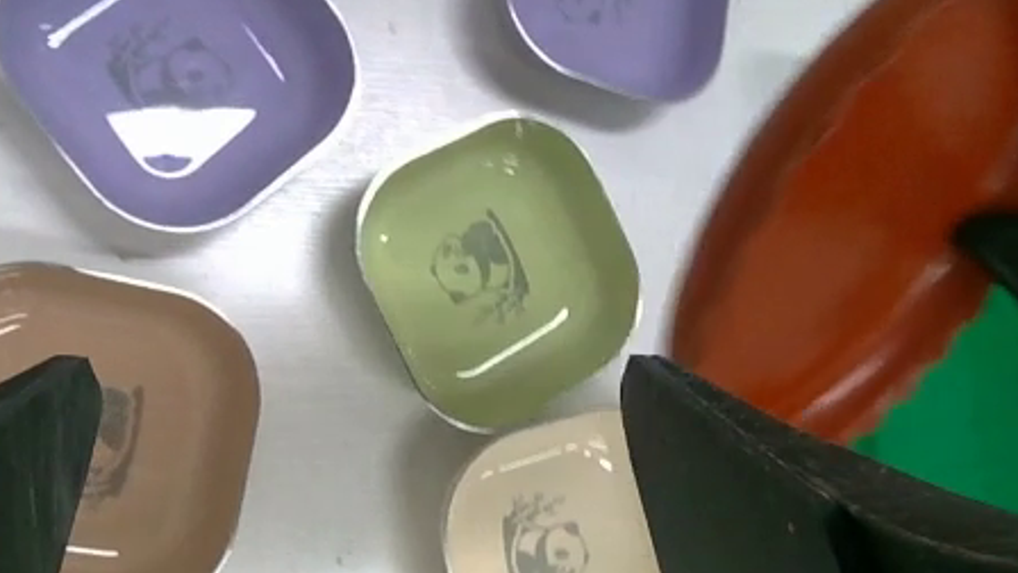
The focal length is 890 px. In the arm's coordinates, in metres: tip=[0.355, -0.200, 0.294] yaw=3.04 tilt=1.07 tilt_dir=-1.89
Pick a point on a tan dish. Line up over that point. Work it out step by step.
Tan dish: at (173, 367)
Spot straight below the gripper: (153, 388)
Gap right in the picture ≈ 0.008 m
Gap up in the picture ≈ 0.010 m
Picture right, in the arm's axes = (cos(yaw), sin(yaw)) = (cos(3.04), sin(3.04)) = (-0.995, 0.101)
Picture up, in the arm's axes = (-sin(yaw), cos(yaw)) = (-0.101, -0.995)
Move = gap right * picture right + gap up * picture up = 0.008 * (-0.995, 0.101) + 0.010 * (-0.101, -0.995) = (-0.009, -0.009) m
Target = tip + move = (0.355, -0.200) + (-0.009, -0.009) = (0.346, -0.209) m
Length of the move = sqrt((-0.009)^2 + (-0.009)^2) = 0.013 m
Lined up to begin with (within 0.02 m)? 0.013 < 0.02, so yes
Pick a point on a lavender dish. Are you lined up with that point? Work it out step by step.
Lavender dish: at (164, 37)
Spot straight below the gripper: (153, 388)
Gap right in the picture ≈ -0.001 m
Gap up in the picture ≈ 0.165 m
Picture right, in the arm's axes = (cos(yaw), sin(yaw)) = (cos(3.04), sin(3.04)) = (-0.995, 0.101)
Picture up, in the arm's axes = (-sin(yaw), cos(yaw)) = (-0.101, -0.995)
Move = gap right * picture right + gap up * picture up = -0.001 * (-0.995, 0.101) + 0.165 * (-0.101, -0.995) = (-0.016, -0.164) m
Target = tip + move = (0.355, -0.200) + (-0.016, -0.164) = (0.339, -0.364) m
Length of the move = sqrt((-0.016)^2 + (-0.164)^2) = 0.165 m
Lined up (within 0.02 m)? 0.165 >= 0.02, so no
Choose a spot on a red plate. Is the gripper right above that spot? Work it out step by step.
Red plate: at (953, 105)
Spot straight below the gripper: (153, 388)
Gap right in the picture ≈ 0.193 m
Gap up in the picture ≈ 0.078 m
Picture right, in the arm's axes = (cos(yaw), sin(yaw)) = (cos(3.04), sin(3.04)) = (-0.995, 0.101)
Picture up, in the arm's axes = (-sin(yaw), cos(yaw)) = (-0.101, -0.995)
Move = gap right * picture right + gap up * picture up = 0.193 * (-0.995, 0.101) + 0.078 * (-0.101, -0.995) = (-0.200, -0.058) m
Target = tip + move = (0.355, -0.200) + (-0.200, -0.058) = (0.155, -0.258) m
Length of the move = sqrt((-0.200)^2 + (-0.058)^2) = 0.208 m
Lined up (within 0.02 m)? 0.208 >= 0.02, so no
